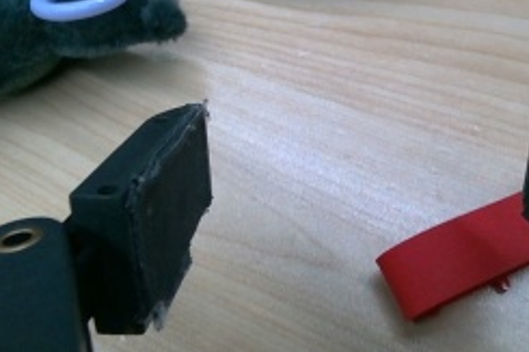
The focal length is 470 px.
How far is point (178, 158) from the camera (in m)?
0.081
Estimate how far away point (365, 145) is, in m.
0.146
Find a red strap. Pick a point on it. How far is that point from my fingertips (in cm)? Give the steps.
Where the fingertips would meet: pixel (366, 145), depth: about 11.2 cm
Red strap: pixel (458, 258), depth: about 11.2 cm
Forward = object depth - fingertip depth = 11.2 - 11.2 = 0.0 cm
Right of the fingertips: about 2.2 cm
Down from the fingertips: about 2.7 cm
Distance = sqrt(forward^2 + right^2 + down^2) = sqrt(0.0^2 + 2.2^2 + 2.7^2) = 3.5 cm
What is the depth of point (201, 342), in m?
0.114
